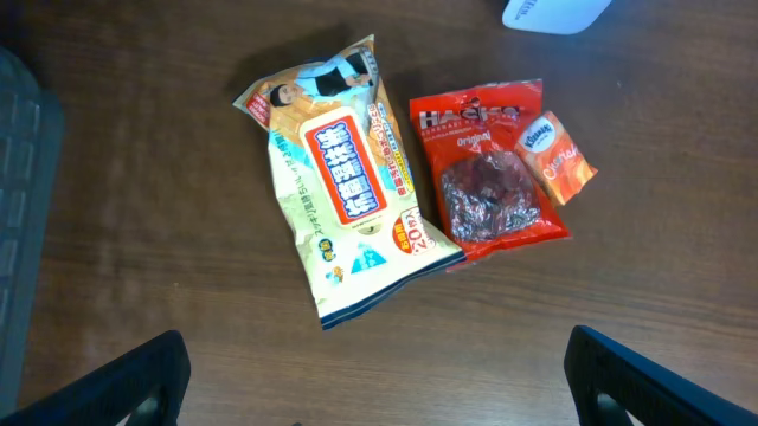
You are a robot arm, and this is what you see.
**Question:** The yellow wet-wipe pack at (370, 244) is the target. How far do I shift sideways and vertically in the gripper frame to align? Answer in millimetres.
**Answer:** left: 8 millimeters, then down: 96 millimeters

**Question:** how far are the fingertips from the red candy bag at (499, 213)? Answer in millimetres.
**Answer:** 255 millimeters

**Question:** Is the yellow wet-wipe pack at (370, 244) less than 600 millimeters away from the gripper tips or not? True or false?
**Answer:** true

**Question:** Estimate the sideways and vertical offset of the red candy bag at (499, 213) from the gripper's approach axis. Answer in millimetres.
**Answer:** right: 101 millimeters, then down: 71 millimeters

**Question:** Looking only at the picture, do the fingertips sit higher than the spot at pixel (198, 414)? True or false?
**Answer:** true

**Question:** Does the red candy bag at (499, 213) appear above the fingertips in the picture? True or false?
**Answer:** true

